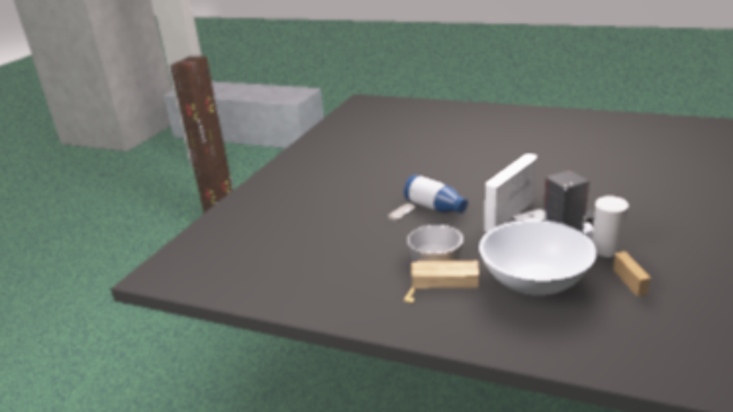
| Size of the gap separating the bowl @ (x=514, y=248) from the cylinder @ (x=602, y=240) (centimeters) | 5cm |
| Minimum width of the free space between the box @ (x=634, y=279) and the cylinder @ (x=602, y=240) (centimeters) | 4cm |
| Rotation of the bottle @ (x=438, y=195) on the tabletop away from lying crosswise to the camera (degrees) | 45 degrees |
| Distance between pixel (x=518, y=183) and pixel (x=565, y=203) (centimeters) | 16cm |
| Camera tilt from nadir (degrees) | 63 degrees |
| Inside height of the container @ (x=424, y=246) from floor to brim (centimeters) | 3cm |
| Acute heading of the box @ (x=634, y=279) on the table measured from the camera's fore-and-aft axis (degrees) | 7 degrees |
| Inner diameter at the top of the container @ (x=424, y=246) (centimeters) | 9cm |
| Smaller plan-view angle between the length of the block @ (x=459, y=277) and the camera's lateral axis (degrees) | 5 degrees |
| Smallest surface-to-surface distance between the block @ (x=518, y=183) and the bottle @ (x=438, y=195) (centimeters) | 6cm |
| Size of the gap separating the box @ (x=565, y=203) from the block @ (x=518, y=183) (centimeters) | 8cm |
